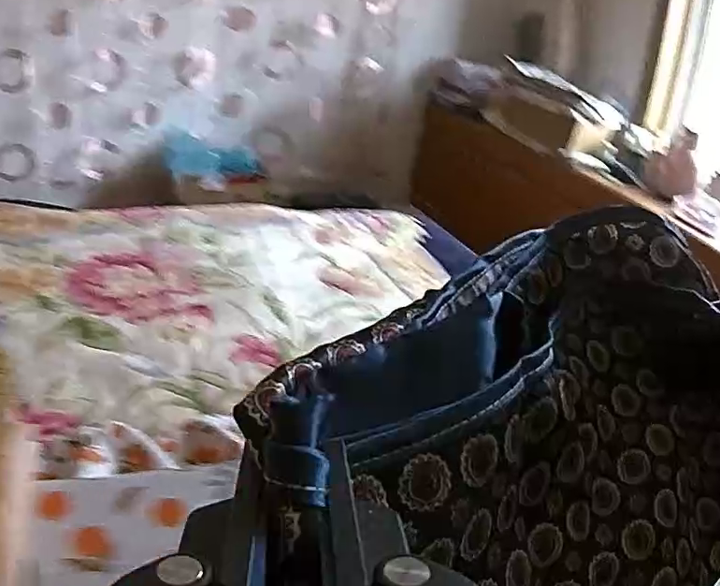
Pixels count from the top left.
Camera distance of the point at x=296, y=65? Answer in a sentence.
It's 188.2 centimeters away.
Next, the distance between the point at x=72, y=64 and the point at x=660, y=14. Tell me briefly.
Estimated: 195.1 centimeters.
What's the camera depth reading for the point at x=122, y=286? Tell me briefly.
Around 93.2 centimeters.
